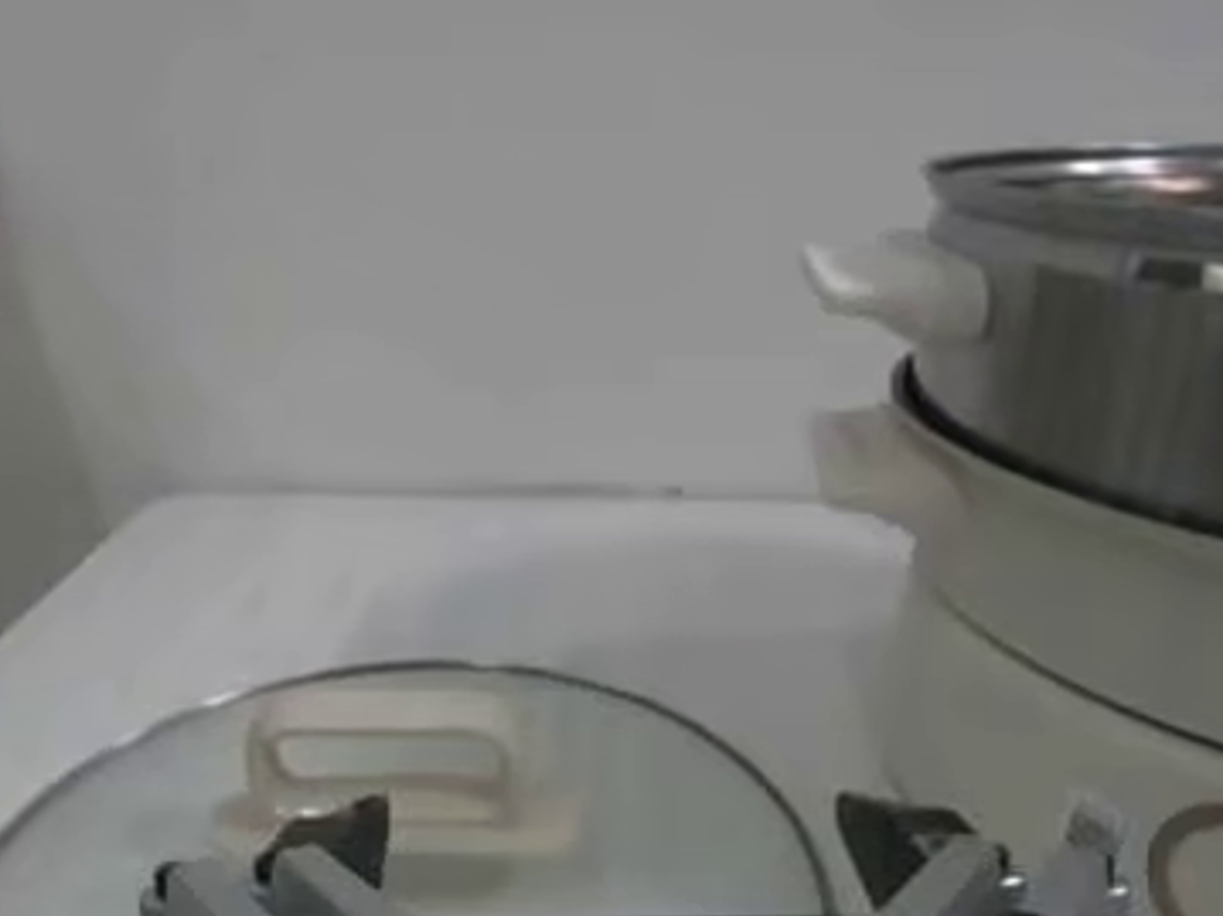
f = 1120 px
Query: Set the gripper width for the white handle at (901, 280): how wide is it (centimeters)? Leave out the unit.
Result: 4.8
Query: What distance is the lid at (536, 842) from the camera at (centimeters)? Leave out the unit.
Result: 34.8
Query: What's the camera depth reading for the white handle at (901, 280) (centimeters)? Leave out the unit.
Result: 32.5
